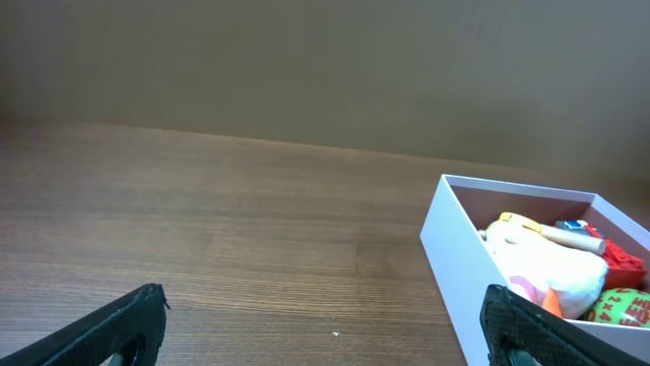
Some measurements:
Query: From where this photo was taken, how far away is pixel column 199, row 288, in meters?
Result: 0.304 meters
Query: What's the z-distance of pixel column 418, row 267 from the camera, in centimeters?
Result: 36.8 centimeters
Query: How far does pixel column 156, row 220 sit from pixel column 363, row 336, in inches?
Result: 10.3 inches
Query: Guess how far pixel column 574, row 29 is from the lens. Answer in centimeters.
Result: 52.9 centimeters
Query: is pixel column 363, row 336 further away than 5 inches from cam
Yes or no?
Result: Yes
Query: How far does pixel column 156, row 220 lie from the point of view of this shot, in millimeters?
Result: 378 millimeters
